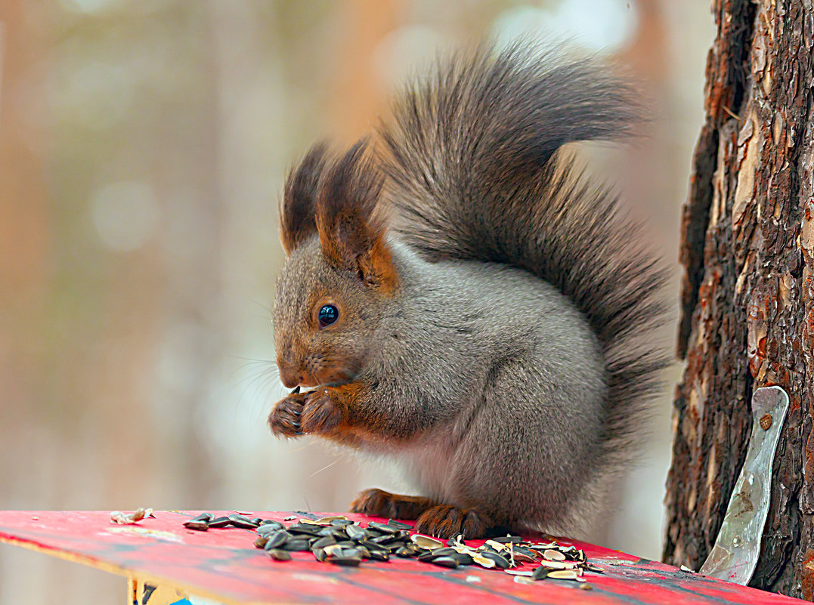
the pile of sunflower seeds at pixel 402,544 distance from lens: 451 millimetres
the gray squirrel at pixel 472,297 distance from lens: 523 millimetres
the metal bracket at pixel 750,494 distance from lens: 490 millimetres
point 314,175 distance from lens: 530 millimetres
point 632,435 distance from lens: 541 millimetres
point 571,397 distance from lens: 504 millimetres
